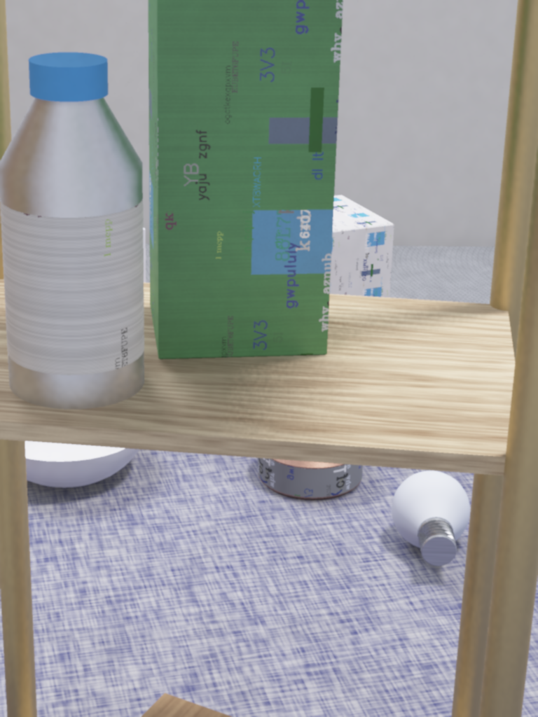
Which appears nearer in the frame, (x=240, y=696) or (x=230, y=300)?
(x=230, y=300)

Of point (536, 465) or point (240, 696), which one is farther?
point (240, 696)

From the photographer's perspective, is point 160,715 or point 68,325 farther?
point 160,715

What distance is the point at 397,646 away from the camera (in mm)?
940

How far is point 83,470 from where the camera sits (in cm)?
109.3

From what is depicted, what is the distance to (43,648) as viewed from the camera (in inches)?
36.53

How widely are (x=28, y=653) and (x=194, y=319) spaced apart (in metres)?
0.279

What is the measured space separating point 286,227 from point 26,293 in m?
0.117

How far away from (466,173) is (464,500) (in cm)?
346.3

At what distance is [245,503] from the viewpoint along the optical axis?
3.659ft

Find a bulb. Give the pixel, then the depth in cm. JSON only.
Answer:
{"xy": [431, 514], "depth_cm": 101.9}

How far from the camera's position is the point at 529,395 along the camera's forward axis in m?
0.521

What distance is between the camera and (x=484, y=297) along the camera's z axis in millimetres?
4064

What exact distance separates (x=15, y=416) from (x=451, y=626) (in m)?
0.487

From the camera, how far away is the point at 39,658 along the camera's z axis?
3.008 feet

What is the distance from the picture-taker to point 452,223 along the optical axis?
14.644 feet

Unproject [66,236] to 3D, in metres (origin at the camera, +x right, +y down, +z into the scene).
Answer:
(-0.077, -0.047, 0.541)

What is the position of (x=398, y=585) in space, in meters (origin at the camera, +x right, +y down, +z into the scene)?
(0.092, 0.161, 1.011)
